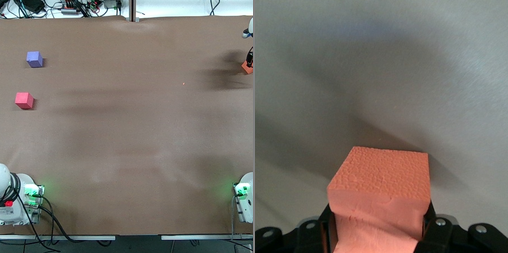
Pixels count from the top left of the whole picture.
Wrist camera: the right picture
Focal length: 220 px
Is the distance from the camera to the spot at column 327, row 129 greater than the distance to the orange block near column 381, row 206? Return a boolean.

True

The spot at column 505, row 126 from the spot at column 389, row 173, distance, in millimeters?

Approx. 90 mm.

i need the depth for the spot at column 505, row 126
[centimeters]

Approx. 15.1 cm.

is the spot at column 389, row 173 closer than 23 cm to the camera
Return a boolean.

True

